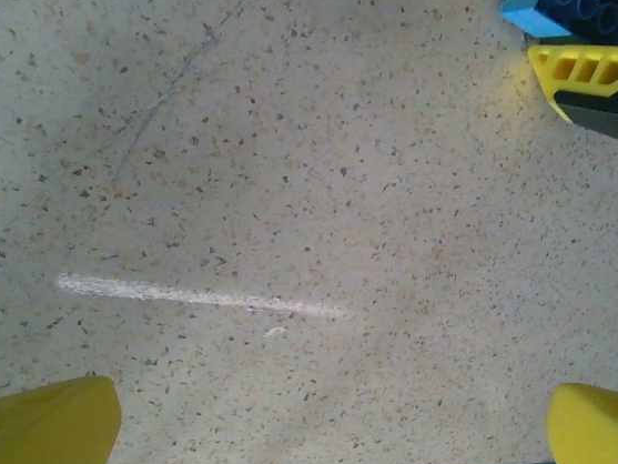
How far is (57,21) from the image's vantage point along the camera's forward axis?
14.5 centimetres

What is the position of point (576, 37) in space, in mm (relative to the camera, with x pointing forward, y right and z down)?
(192, 122, -88)

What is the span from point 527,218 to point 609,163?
6.9 centimetres

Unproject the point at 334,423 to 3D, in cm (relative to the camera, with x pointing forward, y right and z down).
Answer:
(24.9, 1.5, 11.2)

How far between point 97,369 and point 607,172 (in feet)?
1.00

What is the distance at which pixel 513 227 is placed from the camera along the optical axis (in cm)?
25.0

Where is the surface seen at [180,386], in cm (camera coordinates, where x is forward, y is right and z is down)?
(20.5, -6.1, 7.4)

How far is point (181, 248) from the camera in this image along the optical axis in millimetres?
183

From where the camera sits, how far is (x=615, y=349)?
33.8 centimetres

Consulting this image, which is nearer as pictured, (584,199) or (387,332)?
(387,332)

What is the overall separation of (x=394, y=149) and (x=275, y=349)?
0.375 ft

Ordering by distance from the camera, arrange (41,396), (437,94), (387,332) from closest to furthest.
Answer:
1. (41,396)
2. (437,94)
3. (387,332)

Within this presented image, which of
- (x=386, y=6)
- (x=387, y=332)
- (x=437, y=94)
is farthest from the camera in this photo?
(x=387, y=332)

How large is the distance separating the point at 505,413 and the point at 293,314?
204 mm

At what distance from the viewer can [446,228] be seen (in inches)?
9.12

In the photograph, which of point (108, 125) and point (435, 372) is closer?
point (108, 125)

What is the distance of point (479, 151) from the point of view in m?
0.22

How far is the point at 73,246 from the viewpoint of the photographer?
16.8cm

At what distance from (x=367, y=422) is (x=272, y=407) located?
6.7 cm

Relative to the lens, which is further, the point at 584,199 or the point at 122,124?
the point at 584,199

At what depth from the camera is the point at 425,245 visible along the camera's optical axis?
0.755 ft

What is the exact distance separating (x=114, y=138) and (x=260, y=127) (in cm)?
5.5

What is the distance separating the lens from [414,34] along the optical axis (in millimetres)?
190
